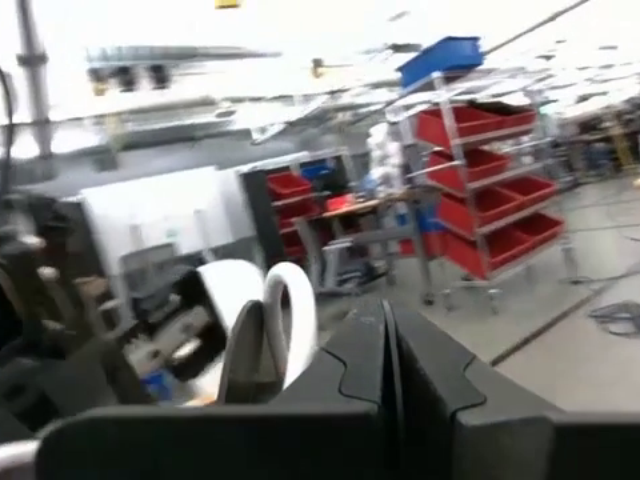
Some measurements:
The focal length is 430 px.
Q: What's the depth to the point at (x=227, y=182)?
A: The camera is 5.155 m from the point at (x=227, y=182).
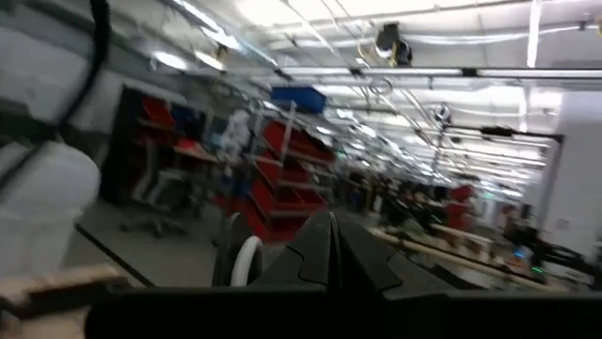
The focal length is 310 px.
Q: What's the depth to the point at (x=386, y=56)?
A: The camera is 3.856 m from the point at (x=386, y=56).
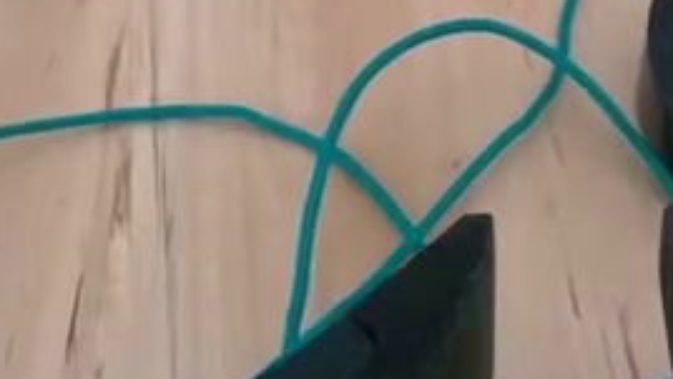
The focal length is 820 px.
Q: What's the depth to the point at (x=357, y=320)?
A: The camera is 0.075 m from the point at (x=357, y=320).
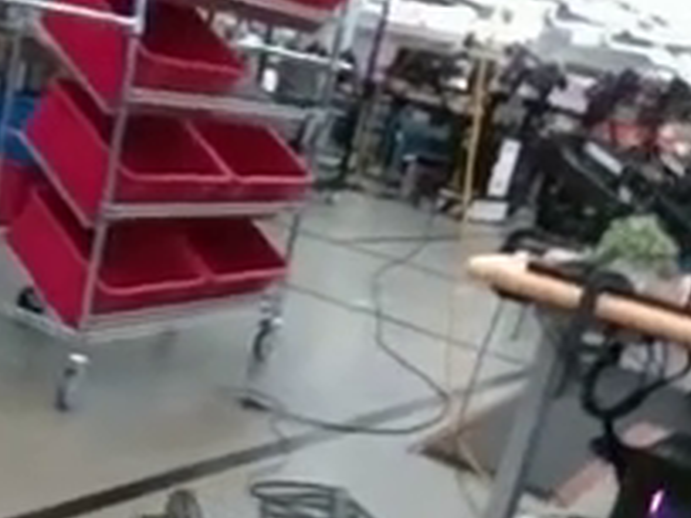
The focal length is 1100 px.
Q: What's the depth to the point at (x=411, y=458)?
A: The camera is 3.415 m from the point at (x=411, y=458).
